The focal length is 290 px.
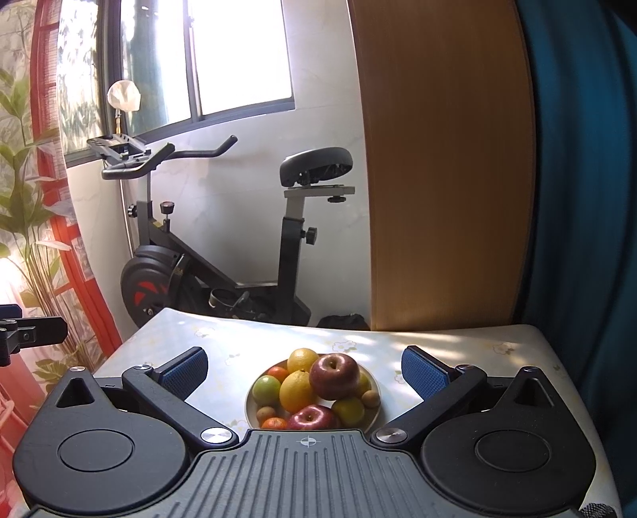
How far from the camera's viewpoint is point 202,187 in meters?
1.19

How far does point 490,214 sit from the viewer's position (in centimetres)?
44.6

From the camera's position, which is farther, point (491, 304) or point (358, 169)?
point (358, 169)

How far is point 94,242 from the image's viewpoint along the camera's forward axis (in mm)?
1091

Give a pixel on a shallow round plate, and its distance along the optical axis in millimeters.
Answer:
[370,417], 359 millimeters

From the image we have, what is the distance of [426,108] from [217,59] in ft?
3.72

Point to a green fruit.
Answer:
[266,389]

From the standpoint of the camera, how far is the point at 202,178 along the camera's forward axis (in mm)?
1170

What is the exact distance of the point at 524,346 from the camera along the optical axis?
0.44 metres

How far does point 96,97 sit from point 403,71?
1596 millimetres

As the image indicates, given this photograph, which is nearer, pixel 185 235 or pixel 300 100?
pixel 300 100

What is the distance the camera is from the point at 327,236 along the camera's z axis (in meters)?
1.18

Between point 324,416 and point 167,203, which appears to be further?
point 167,203

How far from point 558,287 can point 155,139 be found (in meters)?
1.55

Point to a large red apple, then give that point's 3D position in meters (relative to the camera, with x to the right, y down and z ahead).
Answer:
[334, 377], at (0.036, 0.121, 0.355)

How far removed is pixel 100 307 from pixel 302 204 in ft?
2.47

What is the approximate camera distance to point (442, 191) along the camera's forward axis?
17.79 inches

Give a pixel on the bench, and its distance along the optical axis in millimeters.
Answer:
(477,347), 474 millimeters

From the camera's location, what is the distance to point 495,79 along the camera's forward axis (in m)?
0.34

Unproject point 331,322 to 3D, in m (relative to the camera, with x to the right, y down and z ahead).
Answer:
(0.115, 0.189, 1.286)

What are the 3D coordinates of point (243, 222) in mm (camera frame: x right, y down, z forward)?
(-260, -237, 1226)
